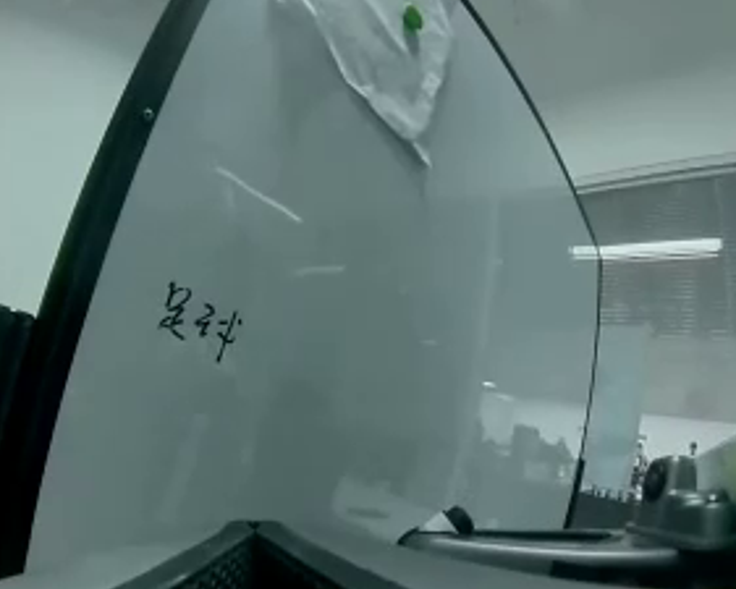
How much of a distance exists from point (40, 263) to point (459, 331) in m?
1.917

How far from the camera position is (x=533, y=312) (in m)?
0.607

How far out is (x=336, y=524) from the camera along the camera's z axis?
265 mm

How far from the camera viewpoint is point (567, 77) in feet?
7.386

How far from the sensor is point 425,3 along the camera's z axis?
40.9 cm

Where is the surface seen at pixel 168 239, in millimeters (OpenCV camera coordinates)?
(-96, -29, 177)

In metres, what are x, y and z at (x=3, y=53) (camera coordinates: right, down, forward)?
(-1.712, -1.306, 1.291)

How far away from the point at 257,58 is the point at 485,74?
40.2 cm

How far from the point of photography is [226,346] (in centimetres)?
20.0

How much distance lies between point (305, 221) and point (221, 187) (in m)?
0.062

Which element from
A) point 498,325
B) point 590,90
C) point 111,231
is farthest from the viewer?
point 590,90

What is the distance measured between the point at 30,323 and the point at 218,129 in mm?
143

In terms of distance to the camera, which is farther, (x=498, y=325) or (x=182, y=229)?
(x=498, y=325)

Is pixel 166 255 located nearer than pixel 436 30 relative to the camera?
Yes

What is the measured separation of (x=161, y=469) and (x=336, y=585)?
143 mm

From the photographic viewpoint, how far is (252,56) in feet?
0.730

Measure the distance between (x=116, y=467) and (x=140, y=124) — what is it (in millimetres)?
170

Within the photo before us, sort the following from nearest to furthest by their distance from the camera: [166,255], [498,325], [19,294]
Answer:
[166,255]
[498,325]
[19,294]

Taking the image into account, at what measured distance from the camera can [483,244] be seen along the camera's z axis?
46.2 centimetres

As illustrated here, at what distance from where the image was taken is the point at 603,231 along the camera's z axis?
1947 millimetres

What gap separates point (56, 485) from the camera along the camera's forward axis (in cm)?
12.5

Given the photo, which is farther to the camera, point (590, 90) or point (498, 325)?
point (590, 90)

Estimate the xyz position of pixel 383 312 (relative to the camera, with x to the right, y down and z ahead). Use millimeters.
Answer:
(12, 14, 309)
